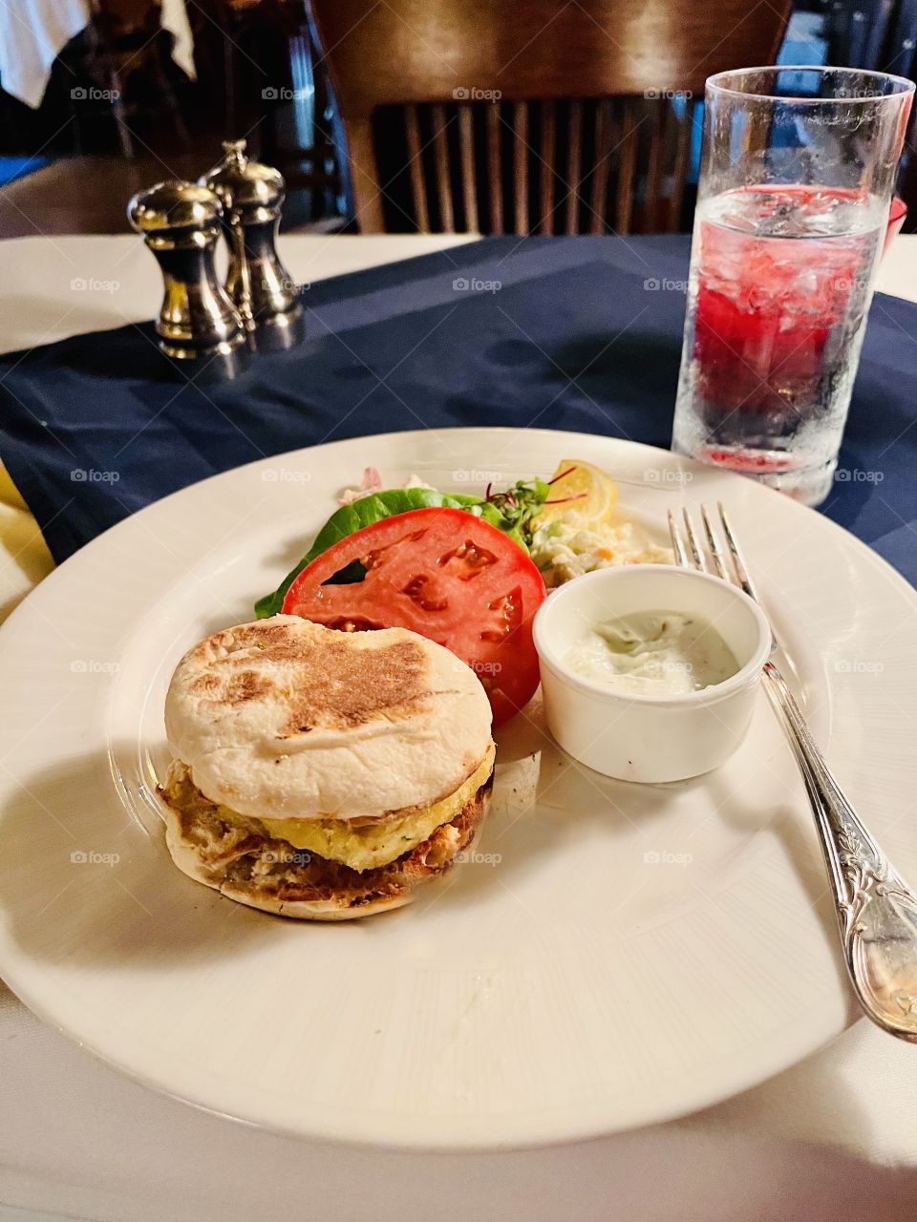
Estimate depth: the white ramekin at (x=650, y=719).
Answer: 37.9 cm, roughly.
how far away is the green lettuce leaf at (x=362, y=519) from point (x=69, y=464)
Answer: I'd say 13.9 cm.
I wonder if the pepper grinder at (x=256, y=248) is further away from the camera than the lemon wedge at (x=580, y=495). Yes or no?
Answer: Yes.
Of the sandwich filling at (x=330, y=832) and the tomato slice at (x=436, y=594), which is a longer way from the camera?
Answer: The tomato slice.
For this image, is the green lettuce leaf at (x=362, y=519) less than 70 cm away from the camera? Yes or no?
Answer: Yes.
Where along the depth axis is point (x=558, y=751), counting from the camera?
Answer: 40.9 cm.
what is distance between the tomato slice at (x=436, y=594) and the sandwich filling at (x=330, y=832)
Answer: It's about 9.4 cm.
